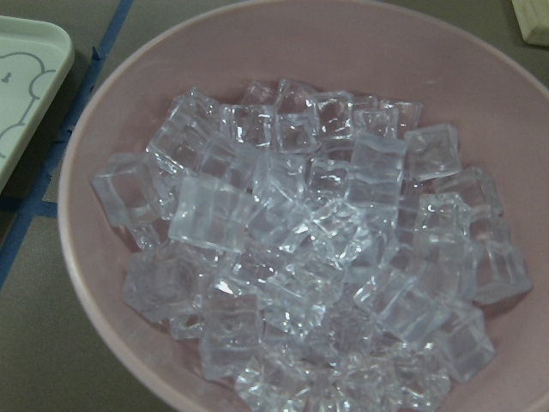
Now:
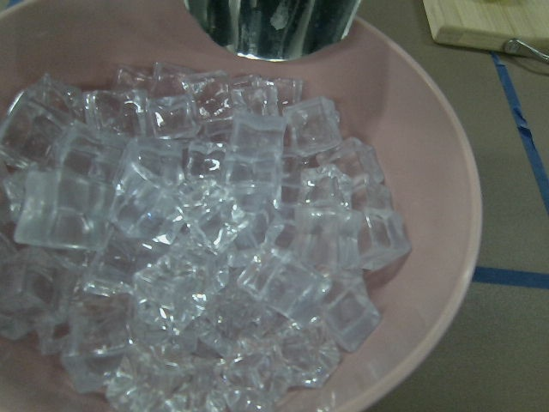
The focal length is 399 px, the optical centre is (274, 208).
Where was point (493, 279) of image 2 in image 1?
out of view
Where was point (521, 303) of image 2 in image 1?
out of view
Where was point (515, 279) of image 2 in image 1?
out of view
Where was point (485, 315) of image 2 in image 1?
out of view
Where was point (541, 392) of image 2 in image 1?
out of view
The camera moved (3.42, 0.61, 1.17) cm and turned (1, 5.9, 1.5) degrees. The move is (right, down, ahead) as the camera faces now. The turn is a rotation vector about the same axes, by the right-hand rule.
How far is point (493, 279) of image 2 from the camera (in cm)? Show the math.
In image 1: out of view, so can't triangulate
Estimated depth: about 24.1 cm
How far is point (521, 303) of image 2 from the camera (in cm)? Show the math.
In image 1: out of view, so can't triangulate
Estimated depth: about 23.6 cm
